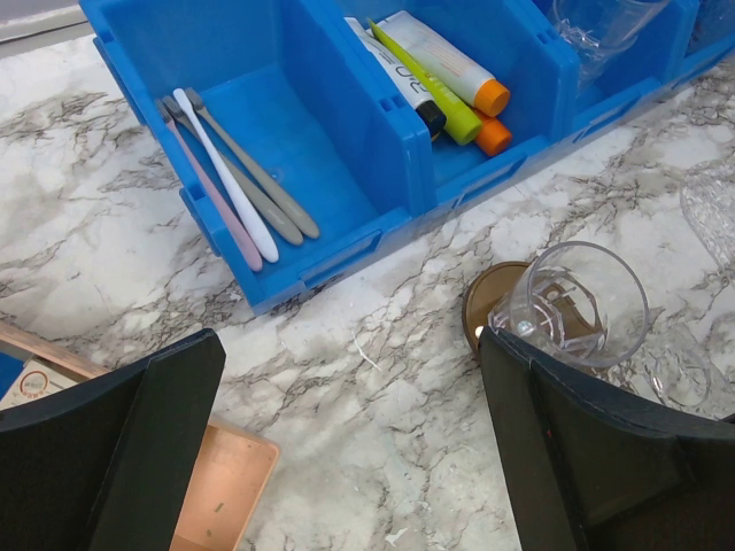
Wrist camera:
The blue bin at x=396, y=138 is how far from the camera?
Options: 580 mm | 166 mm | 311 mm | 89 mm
311 mm
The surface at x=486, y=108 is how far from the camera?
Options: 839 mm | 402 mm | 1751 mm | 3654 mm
402 mm
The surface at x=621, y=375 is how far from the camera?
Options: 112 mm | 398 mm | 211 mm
398 mm
